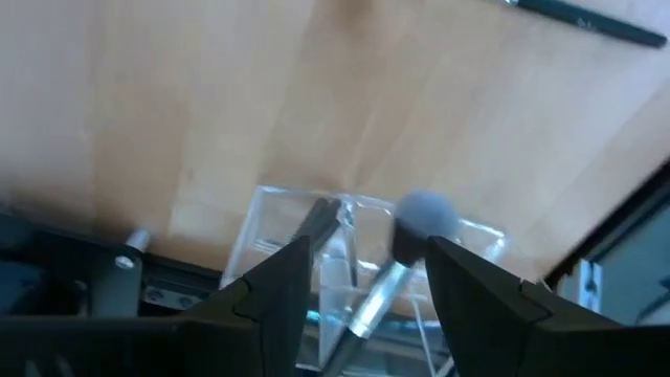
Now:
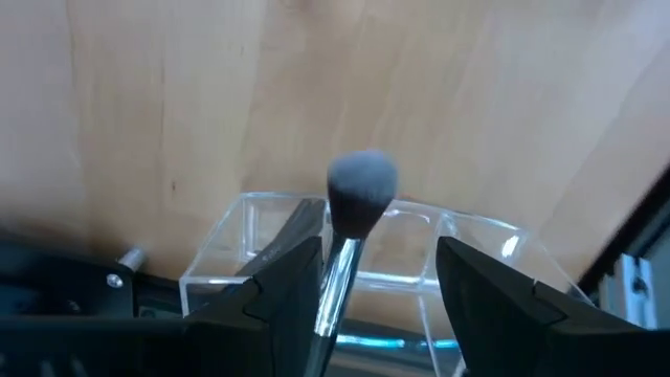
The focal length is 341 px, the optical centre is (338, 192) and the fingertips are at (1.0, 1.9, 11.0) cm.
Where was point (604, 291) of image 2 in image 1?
[561, 288]
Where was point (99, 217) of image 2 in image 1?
[105, 197]
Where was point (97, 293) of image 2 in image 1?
[104, 274]
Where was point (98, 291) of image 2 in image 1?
[106, 272]
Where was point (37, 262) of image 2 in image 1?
[38, 238]
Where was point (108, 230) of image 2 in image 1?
[113, 211]
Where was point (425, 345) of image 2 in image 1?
[416, 327]
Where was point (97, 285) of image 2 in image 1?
[105, 266]
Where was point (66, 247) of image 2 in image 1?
[68, 224]
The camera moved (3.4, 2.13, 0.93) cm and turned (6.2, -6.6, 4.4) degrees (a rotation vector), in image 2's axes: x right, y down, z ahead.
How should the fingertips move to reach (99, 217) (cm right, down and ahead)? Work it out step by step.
Same point in image 1: (105, 197)
Lens distortion: small
Without the rotation = (105, 197) rotated by (-6.2, 6.6, -4.4) degrees = (159, 248)
Disparity in x = 159 - 99 = 60 px
Pixels from centre = 159 - 338 = -179 px
Depth = (focal length · move right - pixels from centre · move ahead) / disparity = (341 · 3.4 - (-179) · 0.93) / 60 = (1159.4 - (-166.47)) / 60 = 1325.87 / 60 = 22.1 cm
Right of the camera = (x - centre x) · depth / focal length = (99 - 338) · 22.1 / 341 = -15.5 cm
Down from the camera = (y - centre y) · depth / focal length = (217 - 192) · 22.1 / 341 = 1.6 cm
Offset = (right, down, depth) - fingertips = (-15.5, 1.6, 22.1) - (1.0, 1.9, 11.0) = (-16.5, -0.3, 11.1) cm
Between the fingers? no
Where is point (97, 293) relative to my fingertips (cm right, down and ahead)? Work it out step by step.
Same point in image 1: (104, 274)
Lens distortion: small
Without the rotation = (104, 274) rotated by (-6.2, 6.6, -4.4) degrees = (159, 323)
Disparity in x = 159 - 97 = 62 px
Pixels from centre = 159 - 338 = -179 px
Depth = (focal length · move right - pixels from centre · move ahead) / disparity = (341 · 3.4 - (-179) · 0.93) / 62 = (1159.4 - (-166.47)) / 62 = 1325.87 / 62 = 21.4 cm
Right of the camera ≈ -15.3 cm
Down from the camera ≈ 6.5 cm
Offset = (right, down, depth) - fingertips = (-15.3, 6.5, 21.4) - (1.0, 1.9, 11.0) = (-16.3, 4.6, 10.4) cm
Between the fingers? no
